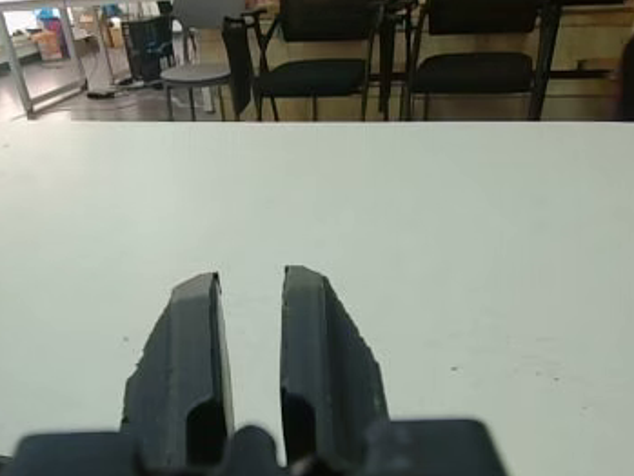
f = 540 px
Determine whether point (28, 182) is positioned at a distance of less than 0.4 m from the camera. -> no
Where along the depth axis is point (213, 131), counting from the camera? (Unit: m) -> I'd estimate 0.66 m.
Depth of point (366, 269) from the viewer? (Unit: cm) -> The depth is 36 cm.
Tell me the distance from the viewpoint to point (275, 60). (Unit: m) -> Close to 2.82 m.
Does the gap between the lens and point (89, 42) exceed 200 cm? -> yes
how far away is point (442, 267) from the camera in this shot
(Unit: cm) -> Roughly 36 cm from the viewpoint.
